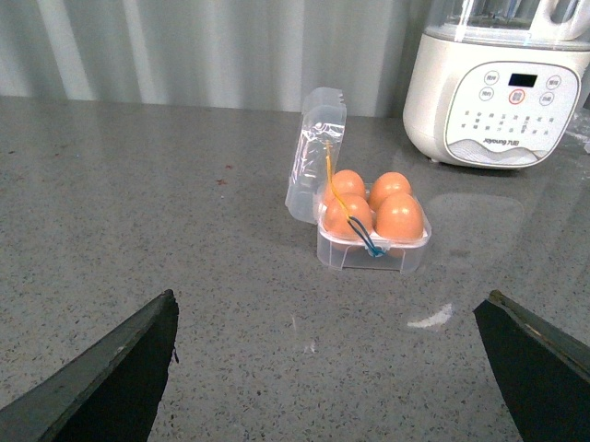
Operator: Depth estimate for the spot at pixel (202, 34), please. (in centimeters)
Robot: 67.8 cm
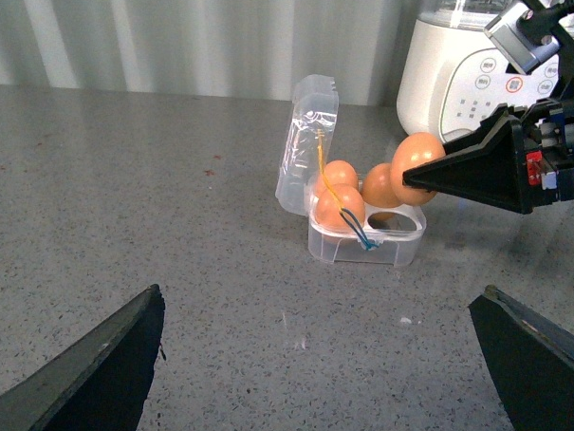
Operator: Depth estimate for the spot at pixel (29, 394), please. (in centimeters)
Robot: 6.2 cm
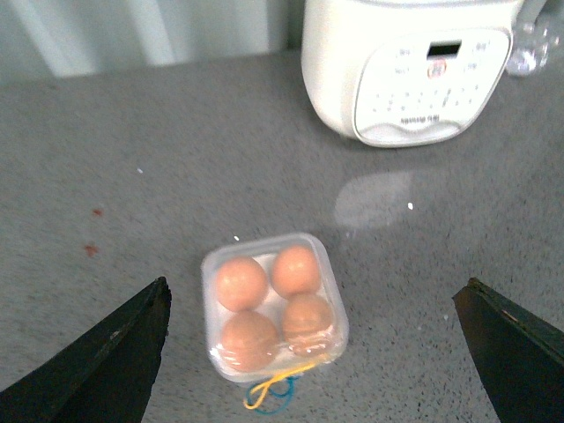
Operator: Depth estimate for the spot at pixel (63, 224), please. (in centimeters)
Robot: 36.7 cm
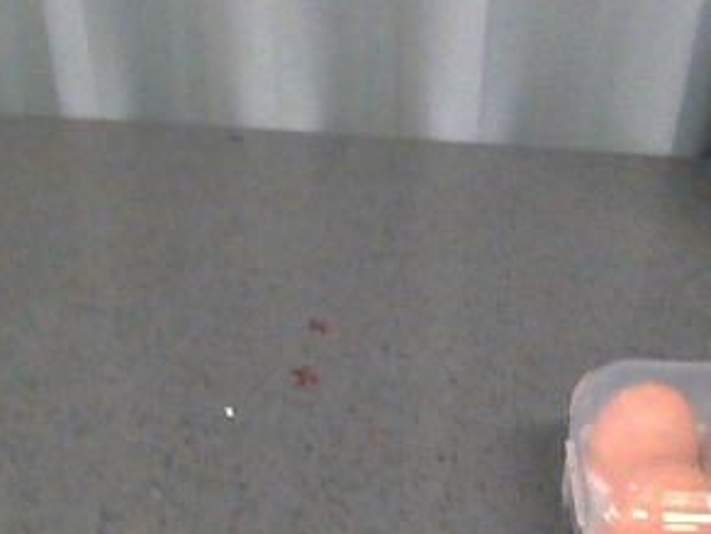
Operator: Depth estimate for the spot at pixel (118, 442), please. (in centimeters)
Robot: 42.3 cm
